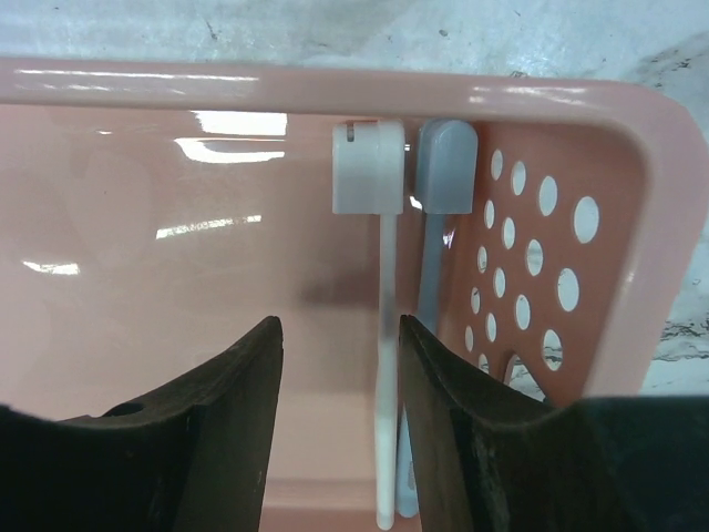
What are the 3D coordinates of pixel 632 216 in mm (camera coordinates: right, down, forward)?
(43, -8, 67)

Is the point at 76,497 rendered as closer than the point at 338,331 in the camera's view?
Yes

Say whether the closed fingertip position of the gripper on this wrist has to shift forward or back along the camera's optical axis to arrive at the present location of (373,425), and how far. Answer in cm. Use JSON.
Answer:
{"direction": "forward", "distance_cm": 4.2}

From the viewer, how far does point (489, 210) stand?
12.7cm

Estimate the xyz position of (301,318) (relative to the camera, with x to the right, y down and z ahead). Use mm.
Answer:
(-22, 19, 168)

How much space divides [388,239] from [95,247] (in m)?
0.106

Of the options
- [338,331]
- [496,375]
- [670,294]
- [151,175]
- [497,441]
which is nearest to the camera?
[497,441]

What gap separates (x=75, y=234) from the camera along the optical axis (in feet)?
0.502

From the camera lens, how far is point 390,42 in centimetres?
12.8

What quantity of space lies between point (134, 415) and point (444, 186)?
0.094 meters

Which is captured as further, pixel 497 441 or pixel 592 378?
pixel 592 378

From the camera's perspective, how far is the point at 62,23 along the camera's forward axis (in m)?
0.126

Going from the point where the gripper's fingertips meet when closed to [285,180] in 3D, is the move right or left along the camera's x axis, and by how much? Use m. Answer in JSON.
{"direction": "left", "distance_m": 0.018}

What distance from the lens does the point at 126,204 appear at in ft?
0.486

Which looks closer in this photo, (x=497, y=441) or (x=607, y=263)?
(x=497, y=441)

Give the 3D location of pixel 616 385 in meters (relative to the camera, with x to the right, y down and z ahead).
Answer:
(0.047, 0.021, 0.078)

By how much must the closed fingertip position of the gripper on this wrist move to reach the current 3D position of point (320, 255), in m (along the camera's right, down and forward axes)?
(-0.008, -0.024, 0.007)

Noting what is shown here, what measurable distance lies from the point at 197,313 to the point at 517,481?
0.469ft

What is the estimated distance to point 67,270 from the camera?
159 millimetres

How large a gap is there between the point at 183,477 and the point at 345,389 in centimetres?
12.0

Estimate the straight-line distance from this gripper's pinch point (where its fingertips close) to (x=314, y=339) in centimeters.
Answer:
2.7

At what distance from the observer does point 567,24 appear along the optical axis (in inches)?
4.97

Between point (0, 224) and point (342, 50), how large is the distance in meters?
0.133

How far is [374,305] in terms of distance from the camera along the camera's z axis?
165 millimetres

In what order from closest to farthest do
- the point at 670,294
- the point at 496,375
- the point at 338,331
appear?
the point at 670,294 → the point at 496,375 → the point at 338,331

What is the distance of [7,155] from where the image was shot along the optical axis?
0.141 m
